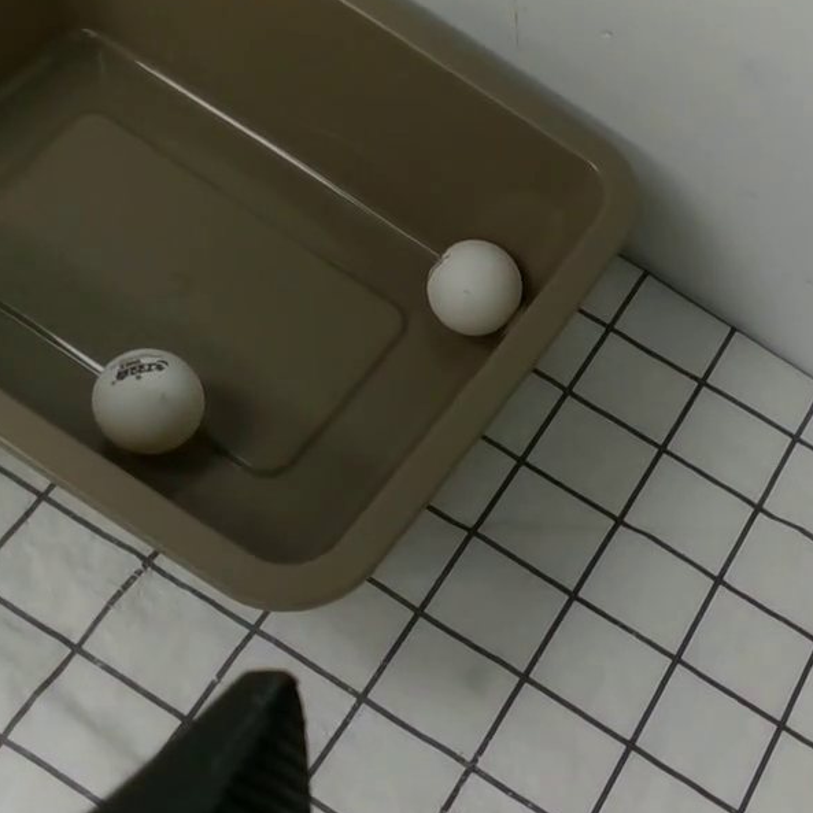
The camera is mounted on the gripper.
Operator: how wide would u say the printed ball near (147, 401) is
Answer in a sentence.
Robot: It measures about 1.6 inches.
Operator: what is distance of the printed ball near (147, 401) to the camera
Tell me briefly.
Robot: Somewhere near 18.2 inches.
